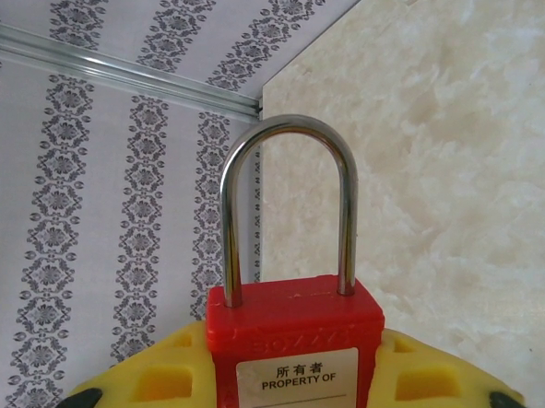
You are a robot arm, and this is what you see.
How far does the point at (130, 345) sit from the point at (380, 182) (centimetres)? Roughly 47.9 cm
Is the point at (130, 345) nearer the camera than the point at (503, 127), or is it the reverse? The point at (503, 127)
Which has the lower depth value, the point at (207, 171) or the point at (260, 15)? The point at (260, 15)
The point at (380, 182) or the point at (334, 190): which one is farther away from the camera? The point at (334, 190)
